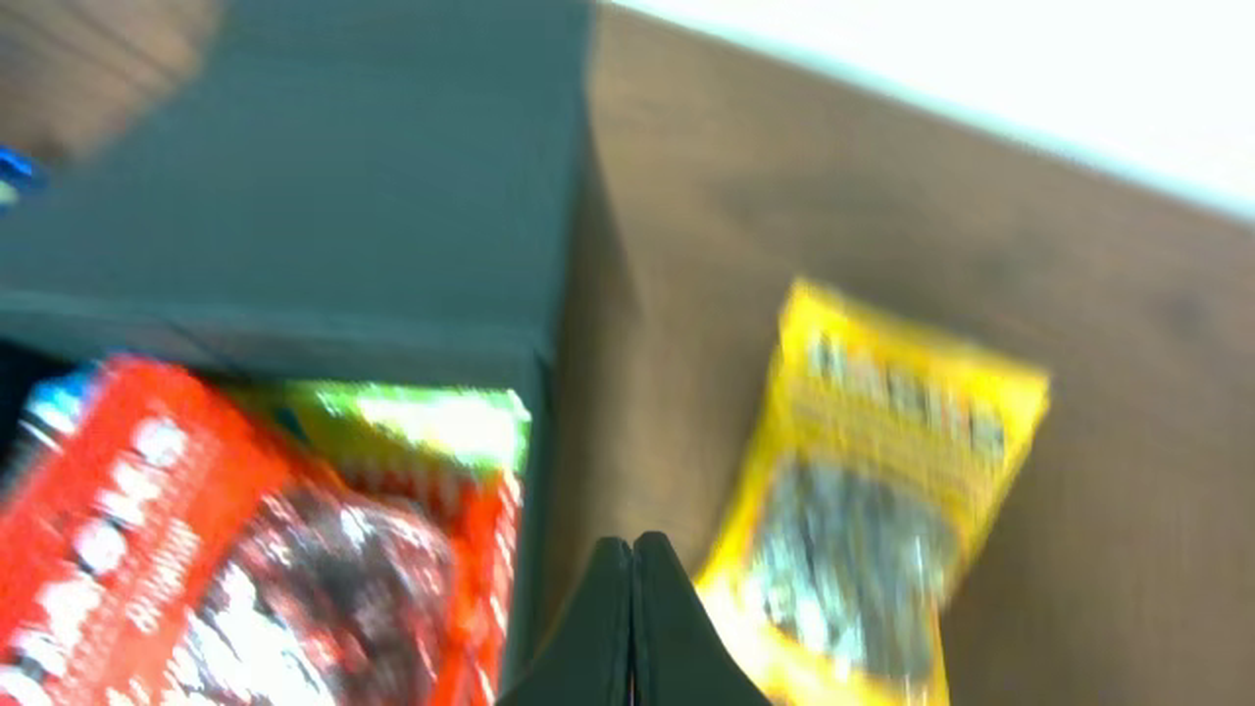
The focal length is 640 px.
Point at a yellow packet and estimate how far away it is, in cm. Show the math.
Location: (904, 410)
Opposite edges: (741, 474), (975, 553)
Span in pixels = √((975 - 741)² + (553 - 474)²) = 247 px
Actual span ≈ 9.5 cm
Depth = focal length · actual span / span in pixels = 640 · 9.5 / 247 = 24.6 cm
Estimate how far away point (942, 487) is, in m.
0.254
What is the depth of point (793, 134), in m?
0.341
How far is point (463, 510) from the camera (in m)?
0.220
